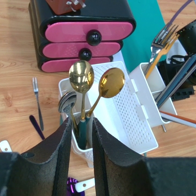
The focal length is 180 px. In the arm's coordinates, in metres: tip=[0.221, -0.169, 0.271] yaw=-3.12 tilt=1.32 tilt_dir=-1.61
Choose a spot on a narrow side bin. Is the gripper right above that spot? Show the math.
Narrow side bin: pixel (156, 82)
Going straight down, the gripper lands at: (50, 158)
Offset right in the picture ≈ 0.197 m
Offset up in the picture ≈ 0.148 m
Picture right, in the arm's axes = (cos(yaw), sin(yaw)) = (cos(-3.12), sin(-3.12)) = (-1.000, -0.022)
Picture up, in the arm's axes = (-sin(yaw), cos(yaw)) = (0.022, -1.000)
Move = offset right × picture right + offset up × picture up = 0.197 × (-1.000, -0.022) + 0.148 × (0.022, -1.000) = (-0.194, -0.152) m
Goal = tip + move = (0.221, -0.169) + (-0.194, -0.152) = (0.027, -0.321) m
Distance to move = √((-0.194)² + (-0.152)²) = 0.246 m
Lined up (within 0.02 m)? 0.246 ≥ 0.02, so no
